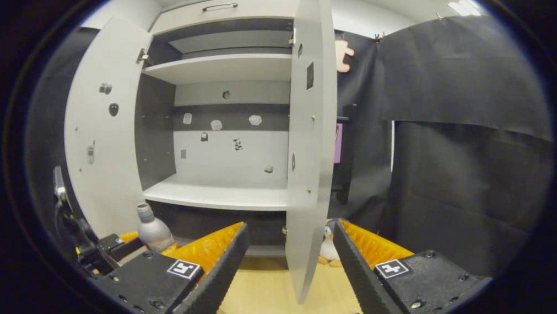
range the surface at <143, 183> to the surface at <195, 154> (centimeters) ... 28.3
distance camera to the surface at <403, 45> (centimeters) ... 62.7
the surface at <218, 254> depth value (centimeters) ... 9.6
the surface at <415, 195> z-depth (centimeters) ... 72.8
